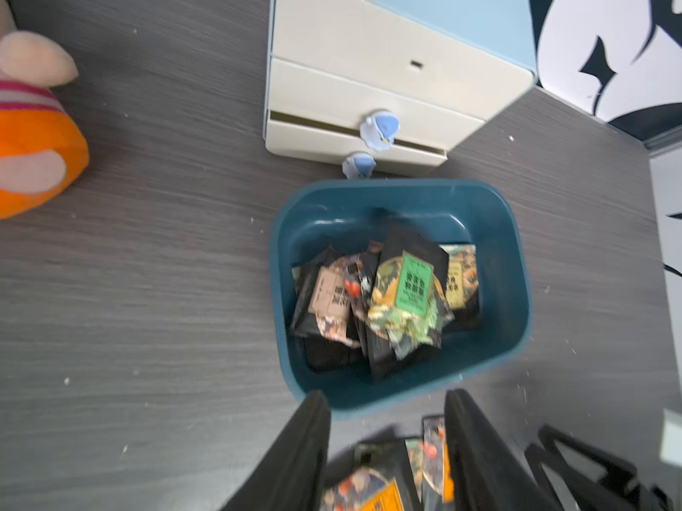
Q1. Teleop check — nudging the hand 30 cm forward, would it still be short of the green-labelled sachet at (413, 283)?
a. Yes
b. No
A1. b. No

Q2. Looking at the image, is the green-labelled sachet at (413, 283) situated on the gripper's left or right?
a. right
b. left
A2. a. right

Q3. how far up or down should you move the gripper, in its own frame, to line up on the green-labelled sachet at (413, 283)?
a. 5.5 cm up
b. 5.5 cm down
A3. b. 5.5 cm down

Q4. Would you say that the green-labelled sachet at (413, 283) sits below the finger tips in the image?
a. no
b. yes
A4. a. no

